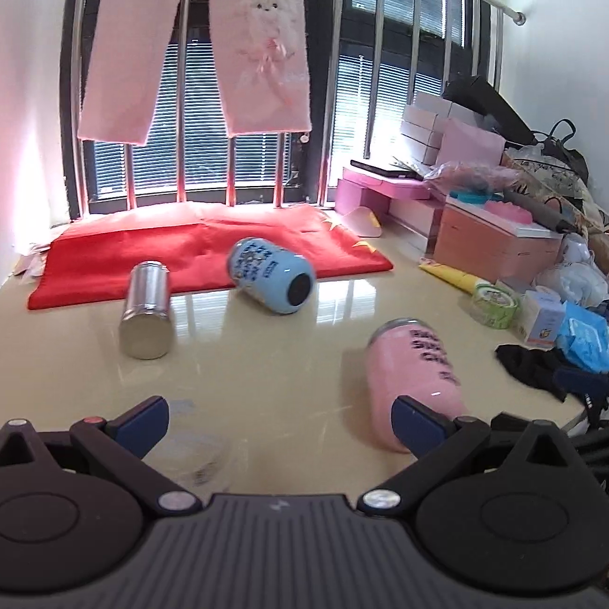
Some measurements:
Q: If this shot were printed on clear film and looked at from the back, would the light-blue mug appear on the right or left of the polished steel flask?
A: left
Q: Which way does the polished steel flask slide in the picture if it's pulled toward the light-blue mug, left or right?
A: right
